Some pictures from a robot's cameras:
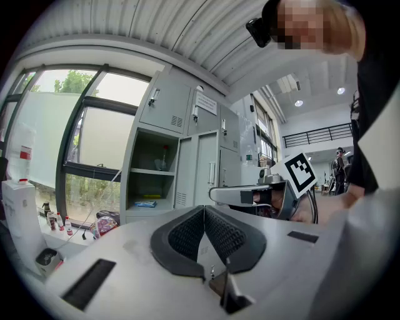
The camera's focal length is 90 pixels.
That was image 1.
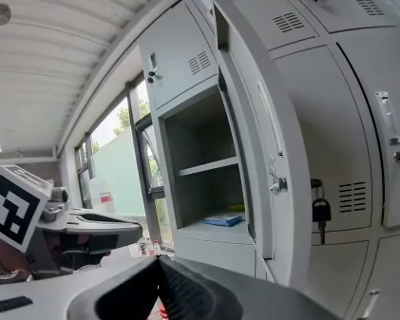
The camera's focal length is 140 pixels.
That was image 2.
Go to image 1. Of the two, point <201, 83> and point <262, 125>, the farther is point <262, 125>.
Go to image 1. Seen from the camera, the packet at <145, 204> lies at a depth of 454 mm.
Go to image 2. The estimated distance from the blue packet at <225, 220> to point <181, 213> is 161 mm.
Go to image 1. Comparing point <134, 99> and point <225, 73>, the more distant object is point <225, 73>.
